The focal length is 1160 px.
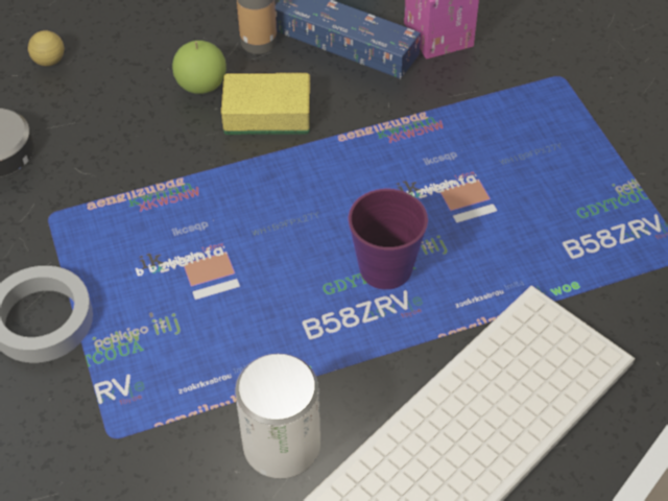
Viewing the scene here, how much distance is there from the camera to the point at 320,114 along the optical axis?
1393 mm

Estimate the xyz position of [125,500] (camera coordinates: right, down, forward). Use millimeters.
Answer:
(-194, 233, 1086)

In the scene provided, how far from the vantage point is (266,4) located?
140.3 centimetres

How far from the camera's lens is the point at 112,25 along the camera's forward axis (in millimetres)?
1493

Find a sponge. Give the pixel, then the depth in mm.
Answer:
(266,103), 1351 mm

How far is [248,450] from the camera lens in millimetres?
1078

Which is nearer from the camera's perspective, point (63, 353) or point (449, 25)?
point (63, 353)

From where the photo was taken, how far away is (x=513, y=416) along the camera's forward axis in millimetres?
1117

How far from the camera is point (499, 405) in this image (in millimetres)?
1125

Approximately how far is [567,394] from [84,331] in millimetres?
490

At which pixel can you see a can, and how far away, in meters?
[279, 414], 1.015 meters

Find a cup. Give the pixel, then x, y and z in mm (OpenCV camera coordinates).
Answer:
(387, 229), at (57, -23, 1243)

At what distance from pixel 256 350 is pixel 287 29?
0.47 meters

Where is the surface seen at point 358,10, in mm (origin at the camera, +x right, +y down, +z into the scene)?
(31, -298, 1450)

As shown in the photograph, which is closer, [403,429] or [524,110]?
[403,429]

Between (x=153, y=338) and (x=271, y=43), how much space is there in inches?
17.64

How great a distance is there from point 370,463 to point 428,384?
0.11m

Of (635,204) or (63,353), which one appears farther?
(635,204)

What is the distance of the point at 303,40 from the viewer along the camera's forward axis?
4.817 ft

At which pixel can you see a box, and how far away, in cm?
[350, 33], 142.4 cm

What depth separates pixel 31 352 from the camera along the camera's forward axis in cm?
116.5
